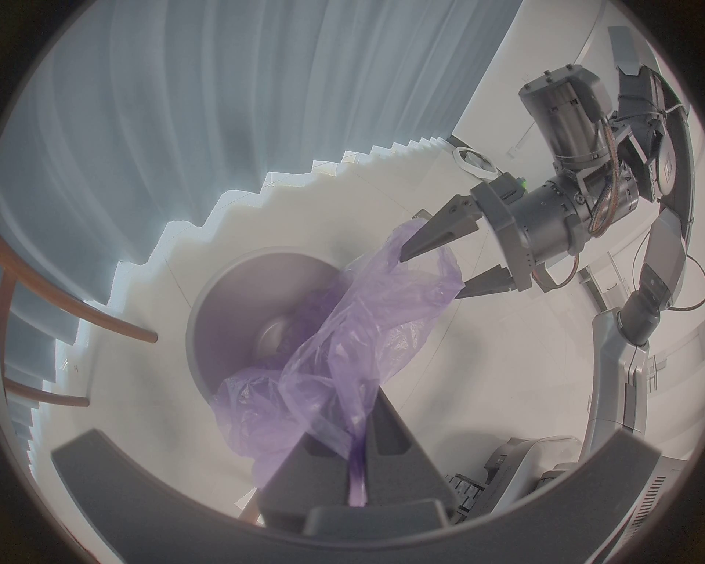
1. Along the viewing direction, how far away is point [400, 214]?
~72.4 cm
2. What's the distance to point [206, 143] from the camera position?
~36.2 cm
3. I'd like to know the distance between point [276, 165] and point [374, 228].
~42.6 cm
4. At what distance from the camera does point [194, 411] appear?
~28.9 cm
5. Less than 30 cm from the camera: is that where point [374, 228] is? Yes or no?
no
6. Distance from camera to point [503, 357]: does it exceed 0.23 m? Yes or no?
yes
